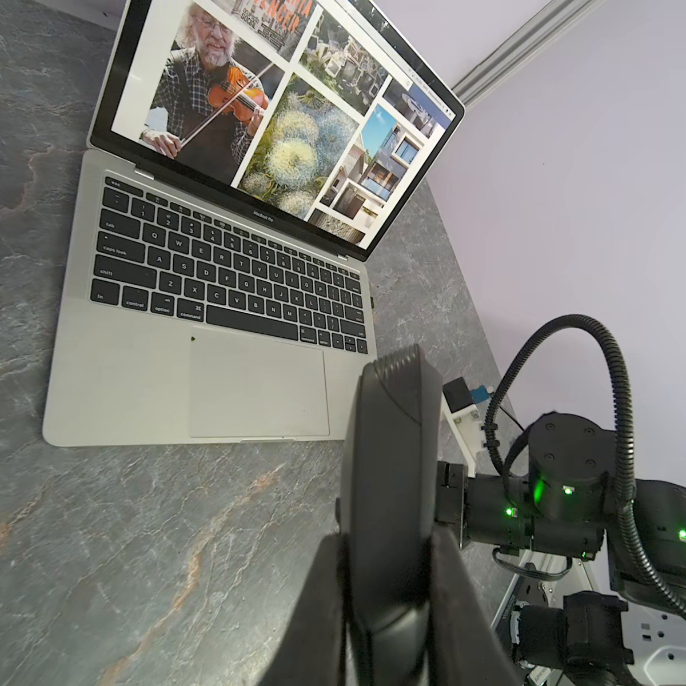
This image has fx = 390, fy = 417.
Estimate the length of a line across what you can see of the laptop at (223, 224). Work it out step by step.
Actual span ~ 30.6 cm
Edges: (76, 202), (375, 247)
Span in the image = sqrt((375 - 76)**2 + (247 - 202)**2) = 302 px
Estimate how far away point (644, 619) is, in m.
0.404
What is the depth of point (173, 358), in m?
0.301
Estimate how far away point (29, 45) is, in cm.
29.7
